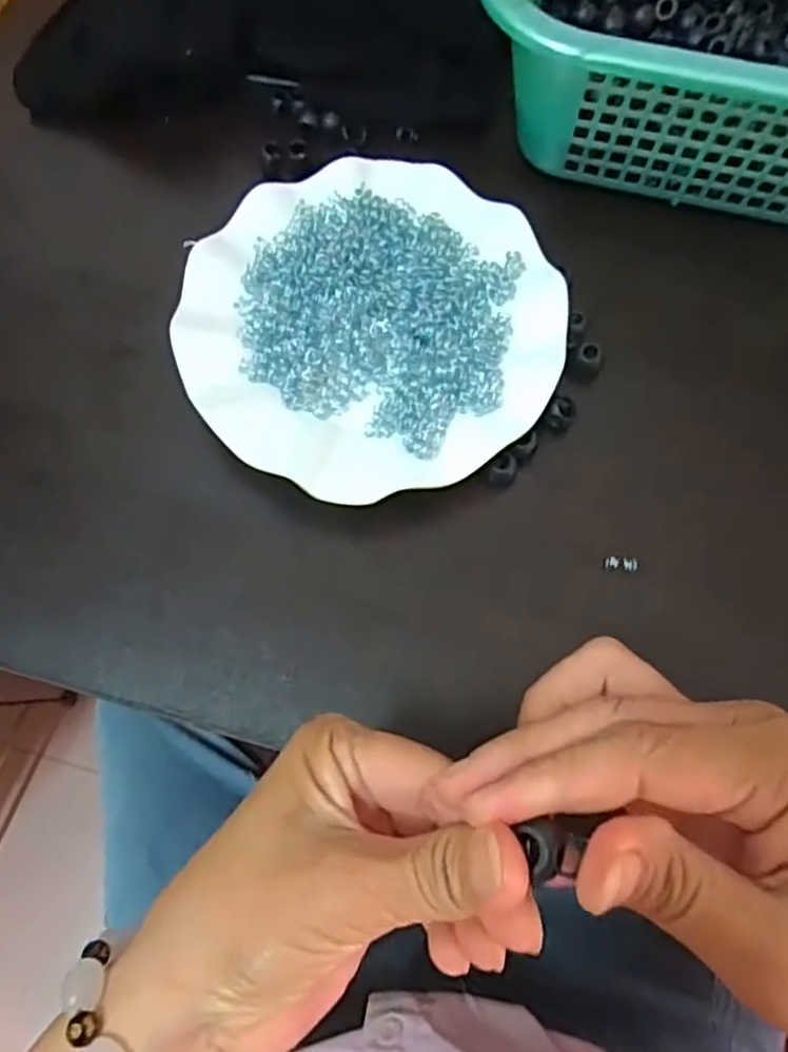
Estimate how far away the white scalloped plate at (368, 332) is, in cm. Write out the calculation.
Edges: (169, 332), (567, 332)
Physical size ≈ 19.4 cm
Size in pixels = 567 − 169 = 398 px
Focal length ≈ 710 px
Depth = focal length × physical size ÷ size in pixels = 710 × 19.4 ÷ 398 = 34.6 cm
